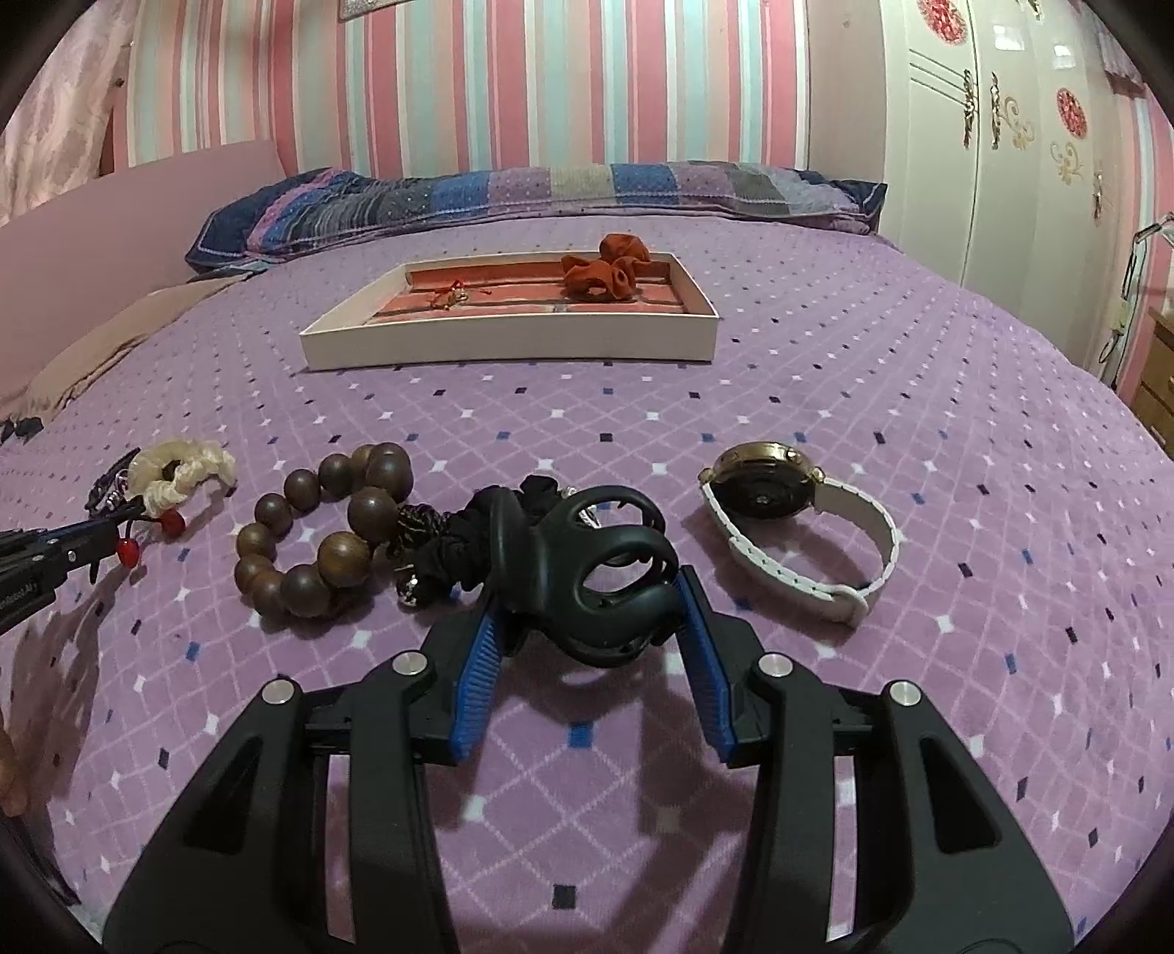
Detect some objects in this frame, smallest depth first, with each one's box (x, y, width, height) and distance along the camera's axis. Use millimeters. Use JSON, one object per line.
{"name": "black scrunchie", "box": [398, 475, 164, 133], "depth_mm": 125}
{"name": "brown wooden bead bracelet", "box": [233, 443, 181, 177], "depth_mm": 162}
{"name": "white strap watch", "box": [699, 442, 201, 185], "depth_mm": 166}
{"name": "white shallow box", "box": [299, 252, 421, 119], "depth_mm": 313}
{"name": "orange scrunchie", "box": [561, 233, 90, 69], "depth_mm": 428}
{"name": "blue patchwork blanket", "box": [186, 161, 700, 111], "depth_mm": 1081}

